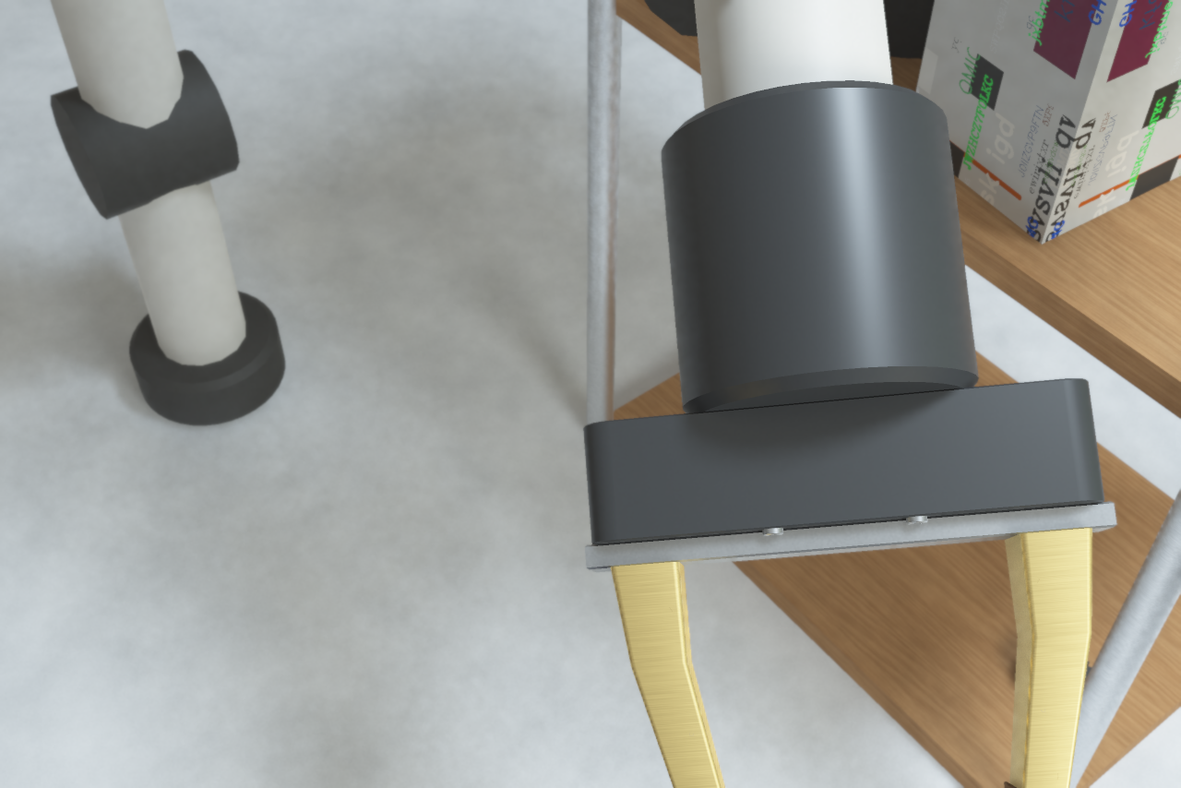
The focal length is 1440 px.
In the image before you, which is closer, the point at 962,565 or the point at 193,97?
the point at 193,97

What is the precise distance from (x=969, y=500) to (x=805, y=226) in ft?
0.246

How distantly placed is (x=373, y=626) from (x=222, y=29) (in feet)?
1.802

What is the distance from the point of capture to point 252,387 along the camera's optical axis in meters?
0.802

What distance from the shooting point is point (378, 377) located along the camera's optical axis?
837 mm

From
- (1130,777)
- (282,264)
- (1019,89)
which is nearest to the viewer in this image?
(1019,89)

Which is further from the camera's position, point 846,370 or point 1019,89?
point 1019,89

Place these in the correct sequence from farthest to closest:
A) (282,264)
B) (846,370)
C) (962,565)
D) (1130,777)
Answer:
(282,264)
(962,565)
(1130,777)
(846,370)

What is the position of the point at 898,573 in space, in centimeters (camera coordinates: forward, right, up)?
(72.9, 15.6, -9.1)

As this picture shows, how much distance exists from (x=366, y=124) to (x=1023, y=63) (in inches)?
24.42

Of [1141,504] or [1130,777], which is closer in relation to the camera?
[1130,777]

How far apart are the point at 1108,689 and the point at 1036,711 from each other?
224mm

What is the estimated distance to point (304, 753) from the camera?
676 millimetres

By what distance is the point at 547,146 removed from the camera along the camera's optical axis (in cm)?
98.1

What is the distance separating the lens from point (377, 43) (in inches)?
41.79

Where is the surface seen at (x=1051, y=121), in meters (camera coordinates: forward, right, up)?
(0.456, 0.146, 0.087)

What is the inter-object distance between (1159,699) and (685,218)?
45.3 centimetres

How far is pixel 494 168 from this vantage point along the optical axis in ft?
3.166

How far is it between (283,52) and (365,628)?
0.509m

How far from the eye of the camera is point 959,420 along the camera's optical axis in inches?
13.40

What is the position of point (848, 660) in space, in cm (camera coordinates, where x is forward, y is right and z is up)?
(69.8, 12.5, -12.9)

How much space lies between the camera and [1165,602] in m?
0.489

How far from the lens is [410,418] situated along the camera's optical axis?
0.816 meters
